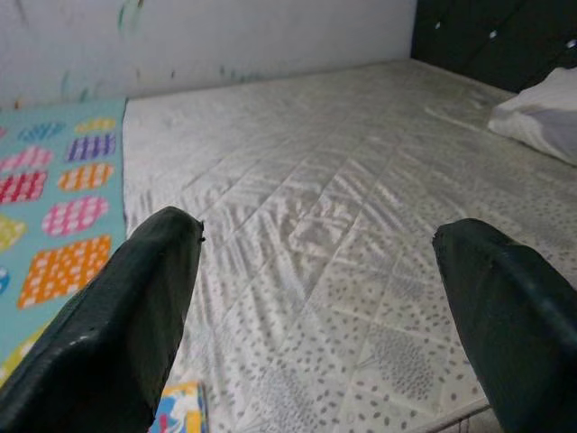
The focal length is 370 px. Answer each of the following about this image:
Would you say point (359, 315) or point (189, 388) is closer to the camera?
point (189, 388)

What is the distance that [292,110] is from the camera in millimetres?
1183

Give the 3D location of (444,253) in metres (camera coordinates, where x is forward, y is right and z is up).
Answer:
(0.102, 0.043, -0.011)

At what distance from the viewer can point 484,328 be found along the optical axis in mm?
81

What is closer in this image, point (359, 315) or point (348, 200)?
point (359, 315)

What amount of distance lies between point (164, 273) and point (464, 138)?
1.046 metres

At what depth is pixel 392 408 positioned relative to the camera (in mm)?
410

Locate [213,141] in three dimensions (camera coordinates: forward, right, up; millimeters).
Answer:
(1009, -209, 198)

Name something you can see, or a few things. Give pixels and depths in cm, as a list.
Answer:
- book [180,410]: 41.2 cm

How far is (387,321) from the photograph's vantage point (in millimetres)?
503

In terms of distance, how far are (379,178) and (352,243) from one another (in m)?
0.233

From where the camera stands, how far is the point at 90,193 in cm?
81.2

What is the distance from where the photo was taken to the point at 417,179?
0.803 m

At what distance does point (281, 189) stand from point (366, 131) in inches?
14.85

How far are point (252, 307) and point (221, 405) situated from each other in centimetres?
14.4

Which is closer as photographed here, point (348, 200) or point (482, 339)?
point (482, 339)

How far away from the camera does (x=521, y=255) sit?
75 mm

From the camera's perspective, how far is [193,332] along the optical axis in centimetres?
50.6
